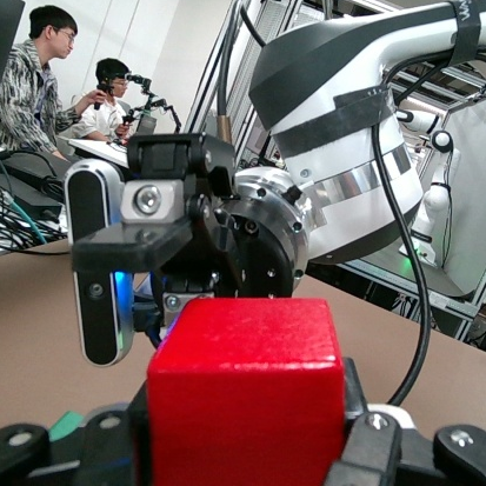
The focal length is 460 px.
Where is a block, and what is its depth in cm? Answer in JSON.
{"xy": [245, 391], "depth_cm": 11.2}
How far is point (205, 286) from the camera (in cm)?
23.0
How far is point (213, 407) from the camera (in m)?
0.112
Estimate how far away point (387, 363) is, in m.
0.933
